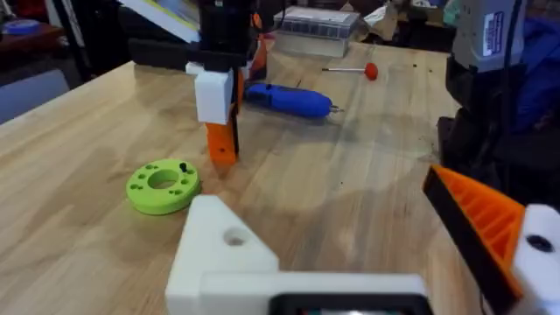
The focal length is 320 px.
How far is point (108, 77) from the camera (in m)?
0.70
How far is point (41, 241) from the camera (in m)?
0.35
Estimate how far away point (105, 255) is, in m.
0.33
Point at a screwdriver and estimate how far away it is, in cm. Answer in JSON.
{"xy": [304, 103], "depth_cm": 54.4}
